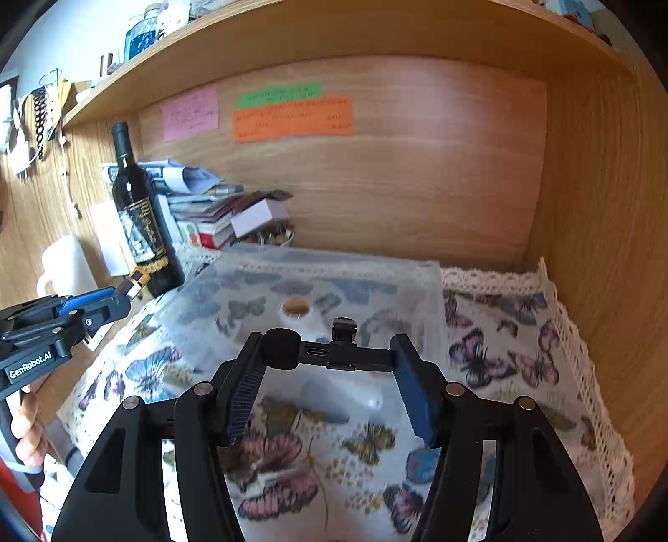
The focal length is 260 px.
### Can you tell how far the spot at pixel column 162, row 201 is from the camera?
approx. 32.5 cm

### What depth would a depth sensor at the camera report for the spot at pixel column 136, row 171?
approx. 27.4 cm

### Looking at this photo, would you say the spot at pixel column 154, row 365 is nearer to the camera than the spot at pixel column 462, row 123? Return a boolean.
true

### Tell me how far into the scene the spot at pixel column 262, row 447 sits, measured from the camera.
approx. 17.2 cm

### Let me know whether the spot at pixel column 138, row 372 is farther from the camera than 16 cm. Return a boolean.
true

